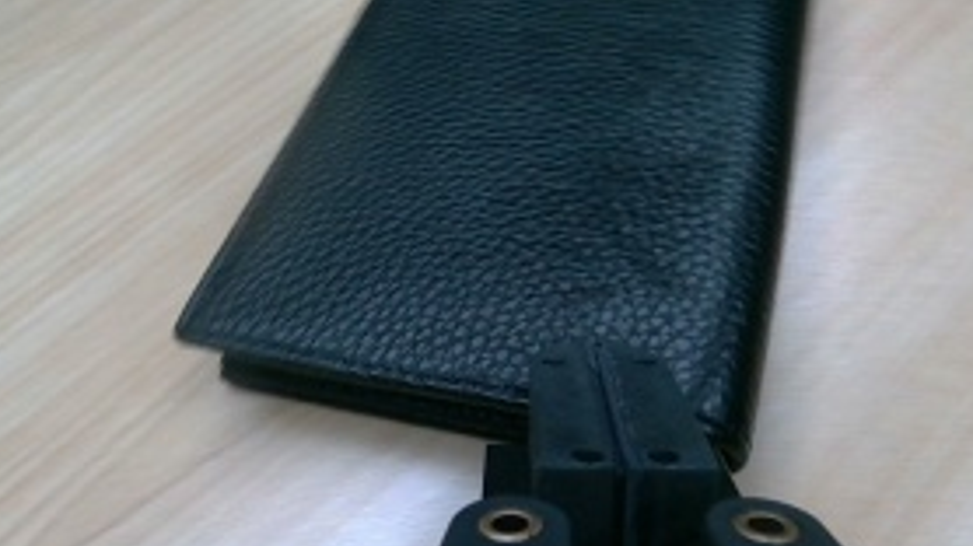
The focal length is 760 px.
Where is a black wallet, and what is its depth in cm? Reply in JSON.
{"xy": [519, 197], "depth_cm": 12.9}
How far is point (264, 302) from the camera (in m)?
0.120
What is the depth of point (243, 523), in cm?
12.5
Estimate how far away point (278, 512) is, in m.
0.126
